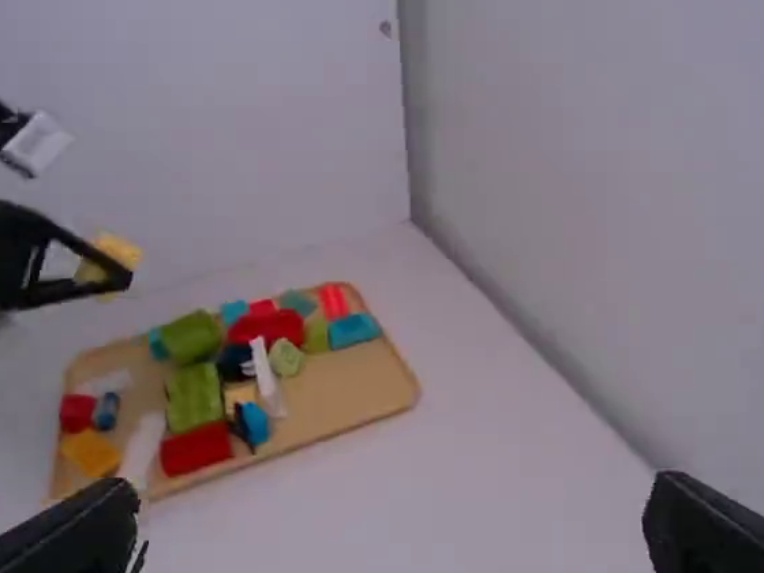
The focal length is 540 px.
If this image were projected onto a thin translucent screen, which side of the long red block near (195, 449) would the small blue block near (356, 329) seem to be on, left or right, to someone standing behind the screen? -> Left.
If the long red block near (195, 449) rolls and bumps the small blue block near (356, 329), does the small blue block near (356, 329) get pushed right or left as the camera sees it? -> Right.
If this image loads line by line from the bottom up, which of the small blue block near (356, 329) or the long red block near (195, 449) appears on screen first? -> The long red block.
